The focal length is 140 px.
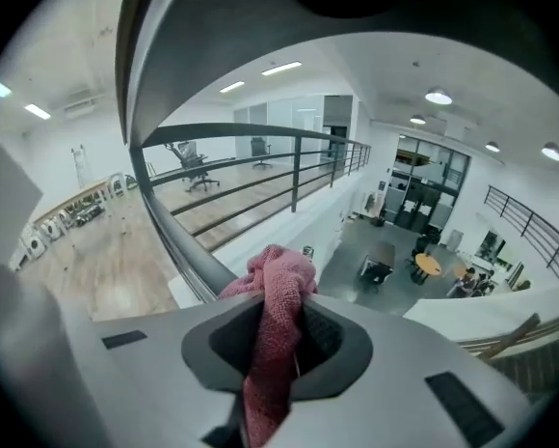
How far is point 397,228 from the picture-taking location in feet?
23.661

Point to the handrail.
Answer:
[178, 237]

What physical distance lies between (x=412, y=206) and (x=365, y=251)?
4.280 meters

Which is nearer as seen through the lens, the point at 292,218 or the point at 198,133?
the point at 198,133

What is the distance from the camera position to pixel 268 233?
1.471 meters

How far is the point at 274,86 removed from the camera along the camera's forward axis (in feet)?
14.782

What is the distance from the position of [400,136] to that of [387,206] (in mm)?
3867

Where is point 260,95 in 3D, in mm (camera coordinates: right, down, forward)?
(-808, -5493, 5024)

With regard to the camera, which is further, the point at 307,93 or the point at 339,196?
the point at 307,93

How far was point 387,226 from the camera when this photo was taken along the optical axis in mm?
7396

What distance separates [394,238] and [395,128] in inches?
217.14

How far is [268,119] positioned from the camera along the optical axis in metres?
5.392

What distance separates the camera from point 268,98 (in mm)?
4946

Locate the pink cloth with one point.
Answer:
[279,295]

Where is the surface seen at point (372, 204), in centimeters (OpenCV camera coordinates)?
(524.1, -110.9, 740.5)

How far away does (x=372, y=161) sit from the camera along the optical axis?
6.654 m

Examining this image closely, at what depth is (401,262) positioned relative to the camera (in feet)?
16.591

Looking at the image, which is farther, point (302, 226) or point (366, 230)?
point (366, 230)

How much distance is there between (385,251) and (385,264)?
75.2cm
